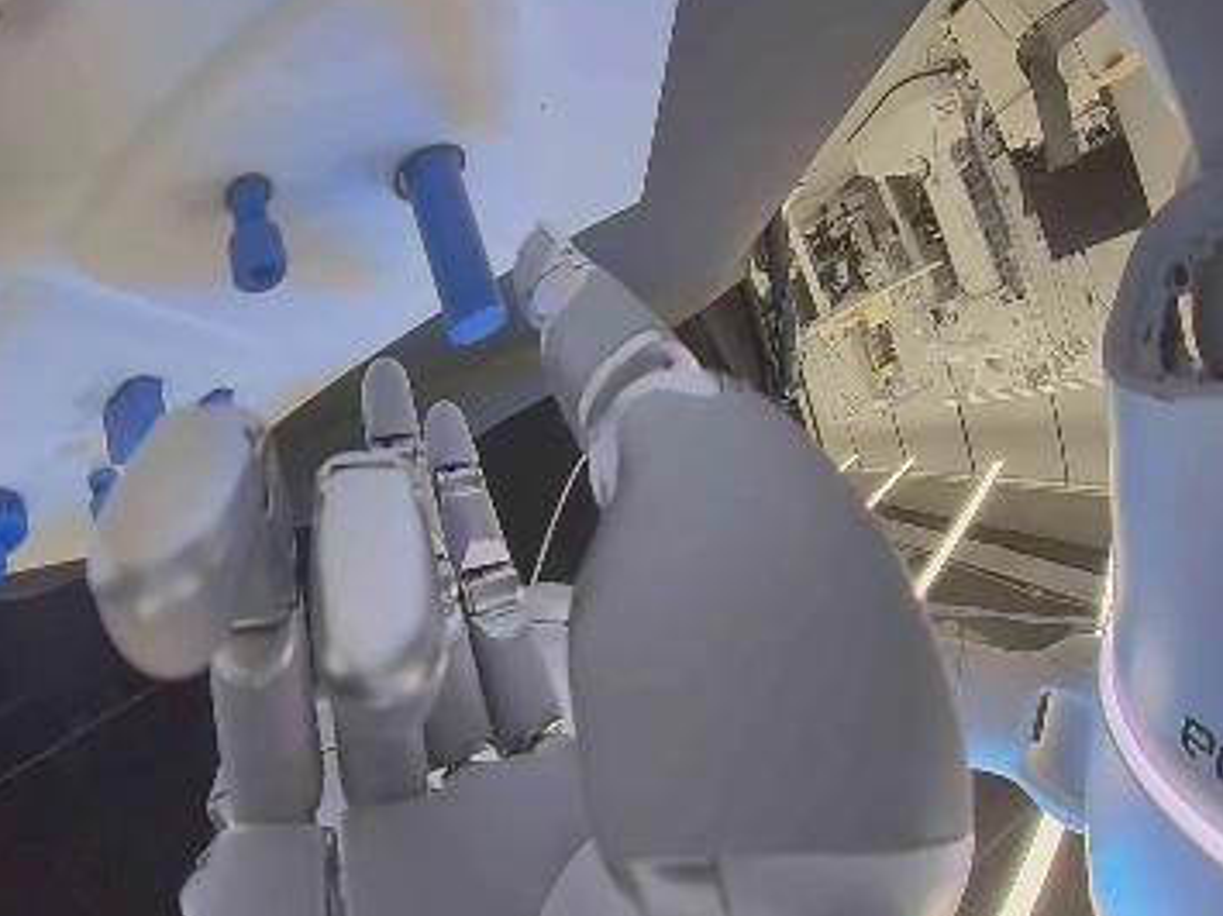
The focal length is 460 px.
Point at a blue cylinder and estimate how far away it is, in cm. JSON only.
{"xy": [432, 180], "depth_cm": 11.0}
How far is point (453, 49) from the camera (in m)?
0.090
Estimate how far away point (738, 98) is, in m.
0.172
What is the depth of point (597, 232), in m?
0.234
